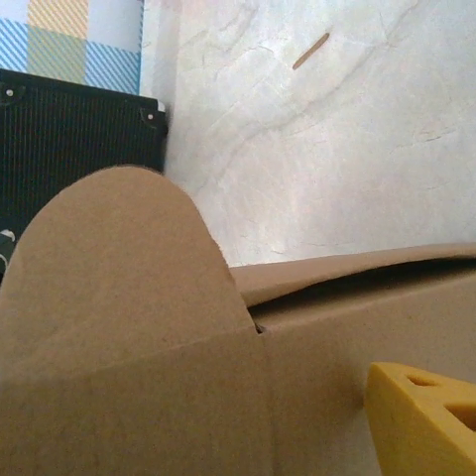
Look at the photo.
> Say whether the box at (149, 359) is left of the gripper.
Yes
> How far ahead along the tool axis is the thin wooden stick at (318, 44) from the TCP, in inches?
10.0
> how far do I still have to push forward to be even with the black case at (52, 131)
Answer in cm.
38.2
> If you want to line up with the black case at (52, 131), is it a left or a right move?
left
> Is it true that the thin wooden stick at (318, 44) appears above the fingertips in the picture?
Yes
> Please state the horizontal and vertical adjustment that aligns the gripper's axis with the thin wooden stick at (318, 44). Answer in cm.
6.5 right, 7.6 up
